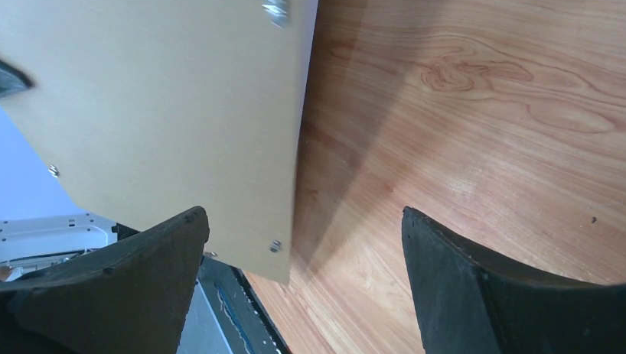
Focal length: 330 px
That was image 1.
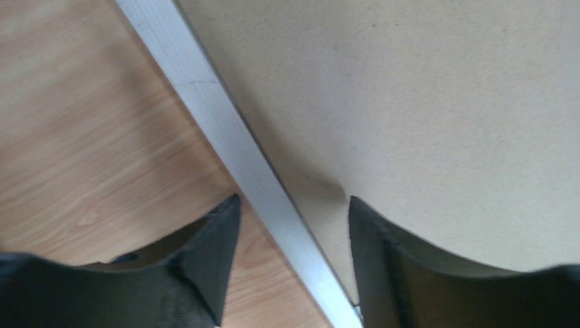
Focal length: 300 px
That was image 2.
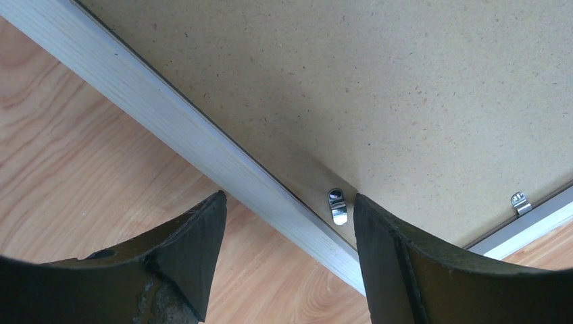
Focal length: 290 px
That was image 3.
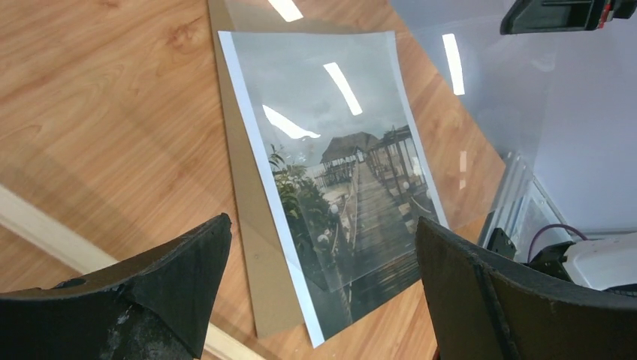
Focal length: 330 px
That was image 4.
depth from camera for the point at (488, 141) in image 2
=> 178 millimetres
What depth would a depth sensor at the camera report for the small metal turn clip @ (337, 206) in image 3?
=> 156 millimetres
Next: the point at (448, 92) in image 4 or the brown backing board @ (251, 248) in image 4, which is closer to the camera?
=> the brown backing board @ (251, 248) in image 4
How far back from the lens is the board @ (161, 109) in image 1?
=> 242 millimetres
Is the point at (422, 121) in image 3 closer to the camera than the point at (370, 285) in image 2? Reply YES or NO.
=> NO
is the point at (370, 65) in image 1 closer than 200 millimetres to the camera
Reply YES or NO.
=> NO
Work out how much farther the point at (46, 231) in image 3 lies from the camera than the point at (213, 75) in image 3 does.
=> 31 millimetres
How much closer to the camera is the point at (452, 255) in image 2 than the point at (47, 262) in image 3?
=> 79 millimetres
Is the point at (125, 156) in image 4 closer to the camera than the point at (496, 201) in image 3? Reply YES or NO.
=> NO
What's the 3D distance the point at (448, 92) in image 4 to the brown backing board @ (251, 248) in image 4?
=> 486 millimetres
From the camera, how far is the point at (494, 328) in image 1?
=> 68 millimetres
